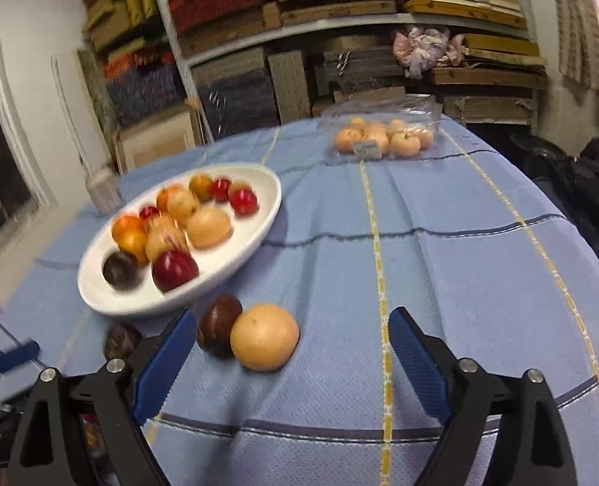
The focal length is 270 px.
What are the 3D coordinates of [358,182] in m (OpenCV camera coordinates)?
(0.072, -0.073, 0.313)

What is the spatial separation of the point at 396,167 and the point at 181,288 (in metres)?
0.288

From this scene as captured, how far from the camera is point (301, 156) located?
0.413m

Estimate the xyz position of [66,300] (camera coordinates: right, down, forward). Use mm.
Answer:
(-317, 80, 254)

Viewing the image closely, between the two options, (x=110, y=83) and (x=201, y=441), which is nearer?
(x=201, y=441)

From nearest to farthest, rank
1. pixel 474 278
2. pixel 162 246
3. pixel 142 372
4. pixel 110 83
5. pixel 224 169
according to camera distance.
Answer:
pixel 142 372, pixel 474 278, pixel 162 246, pixel 224 169, pixel 110 83

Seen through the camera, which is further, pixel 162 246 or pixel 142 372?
pixel 162 246

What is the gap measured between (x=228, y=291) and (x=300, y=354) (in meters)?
0.088

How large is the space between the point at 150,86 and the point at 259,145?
1.271 meters

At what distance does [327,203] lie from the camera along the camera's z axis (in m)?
0.290

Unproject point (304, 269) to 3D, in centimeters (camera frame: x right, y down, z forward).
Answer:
(0.5, 2.2, 22.1)

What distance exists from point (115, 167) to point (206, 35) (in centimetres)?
99.5

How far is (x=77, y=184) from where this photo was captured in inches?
43.24

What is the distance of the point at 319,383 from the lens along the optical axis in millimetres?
144

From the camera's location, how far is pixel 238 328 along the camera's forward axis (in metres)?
0.154

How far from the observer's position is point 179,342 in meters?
0.092

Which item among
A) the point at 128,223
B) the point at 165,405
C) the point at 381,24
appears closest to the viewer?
the point at 165,405

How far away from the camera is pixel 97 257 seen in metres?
0.264

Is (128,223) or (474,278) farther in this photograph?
(128,223)

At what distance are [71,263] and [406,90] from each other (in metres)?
1.408

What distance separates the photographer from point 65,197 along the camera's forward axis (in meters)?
1.025

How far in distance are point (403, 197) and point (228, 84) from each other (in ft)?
4.120

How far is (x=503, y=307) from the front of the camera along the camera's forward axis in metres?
0.144
